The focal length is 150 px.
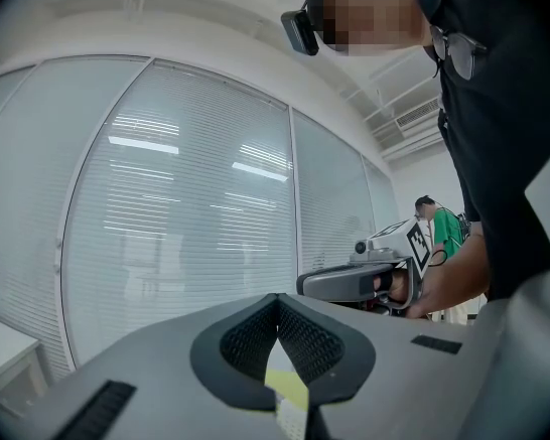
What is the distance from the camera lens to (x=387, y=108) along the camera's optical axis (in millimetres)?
1653

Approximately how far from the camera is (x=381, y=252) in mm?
171

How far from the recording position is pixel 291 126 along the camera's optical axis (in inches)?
40.10

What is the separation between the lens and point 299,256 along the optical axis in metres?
0.806

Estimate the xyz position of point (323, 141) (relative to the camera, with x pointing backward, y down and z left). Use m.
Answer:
(-1.191, -0.681, -0.422)

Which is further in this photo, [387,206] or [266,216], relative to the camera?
[387,206]

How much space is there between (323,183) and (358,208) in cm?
45.5

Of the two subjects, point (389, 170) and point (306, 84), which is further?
point (389, 170)

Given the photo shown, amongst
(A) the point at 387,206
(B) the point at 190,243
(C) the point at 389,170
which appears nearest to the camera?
(B) the point at 190,243

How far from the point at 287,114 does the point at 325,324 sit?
133.1cm

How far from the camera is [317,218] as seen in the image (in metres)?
0.944

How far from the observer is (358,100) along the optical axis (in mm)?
1812

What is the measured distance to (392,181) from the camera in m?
2.048

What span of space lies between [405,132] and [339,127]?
3.840 ft

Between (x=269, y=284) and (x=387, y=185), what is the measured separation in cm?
214.1

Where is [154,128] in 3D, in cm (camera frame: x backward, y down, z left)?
(-54.4, -43.5, 57.3)

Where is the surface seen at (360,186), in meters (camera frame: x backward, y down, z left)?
(-1.349, -0.325, -0.830)

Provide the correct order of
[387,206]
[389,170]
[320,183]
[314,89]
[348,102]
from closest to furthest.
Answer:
1. [320,183]
2. [314,89]
3. [387,206]
4. [348,102]
5. [389,170]

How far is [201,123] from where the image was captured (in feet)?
2.225

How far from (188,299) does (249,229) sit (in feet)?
1.306

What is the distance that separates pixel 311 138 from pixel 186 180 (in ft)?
3.212

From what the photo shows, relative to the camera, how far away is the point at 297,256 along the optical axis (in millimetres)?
808

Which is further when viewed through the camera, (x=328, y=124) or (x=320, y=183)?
(x=328, y=124)
